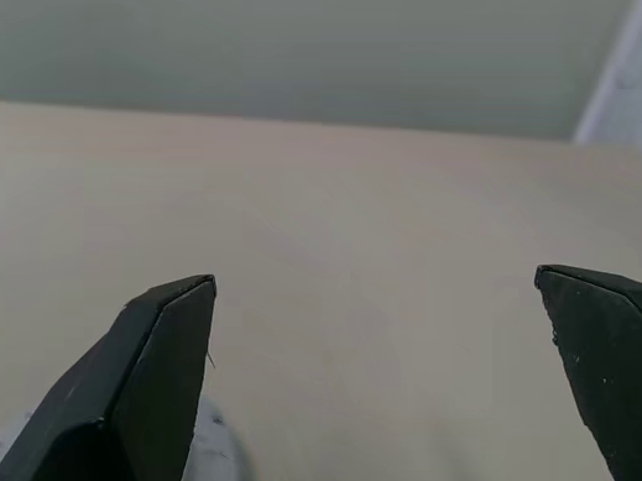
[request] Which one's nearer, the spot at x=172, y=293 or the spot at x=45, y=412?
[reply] the spot at x=45, y=412
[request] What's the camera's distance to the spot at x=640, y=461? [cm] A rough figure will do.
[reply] approximately 7 cm
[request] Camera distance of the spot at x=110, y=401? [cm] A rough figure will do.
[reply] approximately 6 cm
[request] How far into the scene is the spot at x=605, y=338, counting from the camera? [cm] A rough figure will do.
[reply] approximately 8 cm
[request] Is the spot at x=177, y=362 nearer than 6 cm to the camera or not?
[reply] no
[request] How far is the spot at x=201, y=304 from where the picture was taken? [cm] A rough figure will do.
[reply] approximately 10 cm
